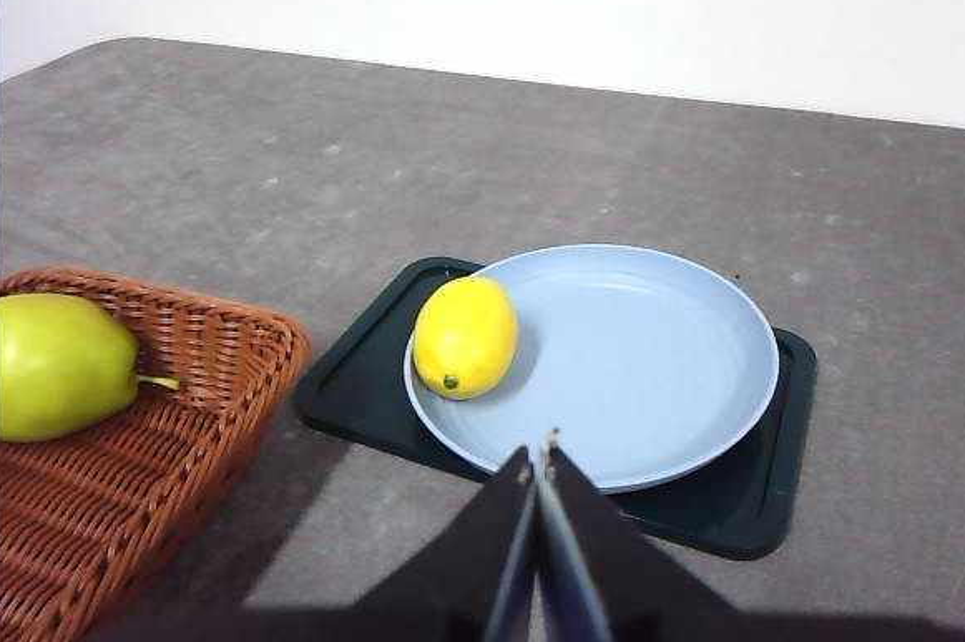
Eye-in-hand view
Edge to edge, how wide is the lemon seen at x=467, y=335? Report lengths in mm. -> 54 millimetres or so.
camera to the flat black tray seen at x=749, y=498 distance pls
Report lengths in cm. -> Close to 35.5 centimetres.
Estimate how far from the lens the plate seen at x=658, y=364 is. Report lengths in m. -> I'd estimate 0.420 metres.
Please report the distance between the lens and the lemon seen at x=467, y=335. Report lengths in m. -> 0.377 metres.
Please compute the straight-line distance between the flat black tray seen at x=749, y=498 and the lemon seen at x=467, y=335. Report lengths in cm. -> Straight line: 15.8 centimetres.
